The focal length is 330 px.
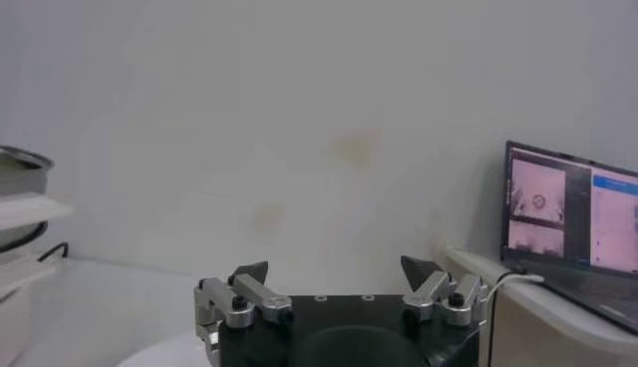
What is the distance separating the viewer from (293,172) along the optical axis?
2.123 ft

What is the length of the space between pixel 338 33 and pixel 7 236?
22.35 inches

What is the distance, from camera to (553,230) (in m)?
0.662

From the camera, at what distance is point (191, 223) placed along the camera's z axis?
2.085 ft

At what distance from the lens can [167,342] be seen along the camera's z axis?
409mm

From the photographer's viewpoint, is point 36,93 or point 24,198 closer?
point 24,198

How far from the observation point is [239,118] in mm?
621

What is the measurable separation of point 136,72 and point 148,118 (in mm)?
83

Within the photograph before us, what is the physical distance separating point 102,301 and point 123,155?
10.28 inches

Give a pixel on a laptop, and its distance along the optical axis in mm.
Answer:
(573, 215), 677 mm

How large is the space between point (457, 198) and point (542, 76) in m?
0.317

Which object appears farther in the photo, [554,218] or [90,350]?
[554,218]

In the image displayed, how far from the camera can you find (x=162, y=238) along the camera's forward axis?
63.2cm

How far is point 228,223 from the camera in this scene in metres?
0.644

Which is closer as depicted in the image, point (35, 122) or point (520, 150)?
point (35, 122)

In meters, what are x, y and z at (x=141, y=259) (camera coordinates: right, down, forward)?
(-0.349, 0.135, 0.631)

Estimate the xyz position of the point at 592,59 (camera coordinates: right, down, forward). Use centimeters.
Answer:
(58.6, -28.1, 70.2)

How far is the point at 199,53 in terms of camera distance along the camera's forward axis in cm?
59.9
